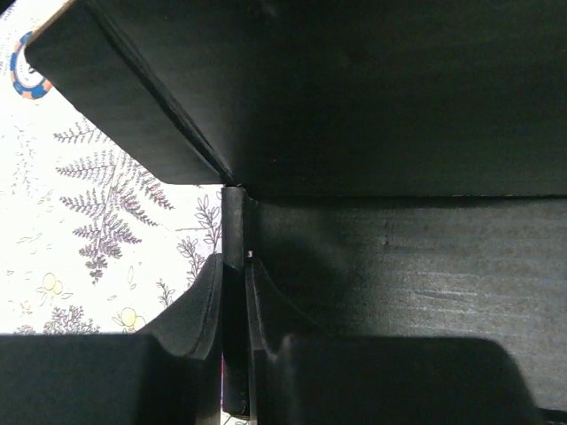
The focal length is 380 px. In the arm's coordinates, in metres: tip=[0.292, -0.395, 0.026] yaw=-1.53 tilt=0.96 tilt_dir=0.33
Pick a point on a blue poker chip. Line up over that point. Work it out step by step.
Blue poker chip: pixel (31, 86)
Spot straight below the gripper: (256, 260)
Gap right in the picture ≈ -0.143 m
Gap up in the picture ≈ 0.100 m
Picture right, in the arm's axes = (cos(yaw), sin(yaw)) = (cos(-1.53), sin(-1.53)) = (0.041, -0.999)
Picture up, in the arm's axes = (-sin(yaw), cos(yaw)) = (0.999, 0.041)
Move = gap right × picture right + gap up × picture up = -0.143 × (0.041, -0.999) + 0.100 × (0.999, 0.041) = (0.094, 0.147) m
Target = tip + move = (0.292, -0.395) + (0.094, 0.147) = (0.386, -0.248) m
Length of the move = √(0.094² + 0.147²) = 0.174 m
Lined up before the move (within 0.02 m)? 0.174 ≥ 0.02, so no
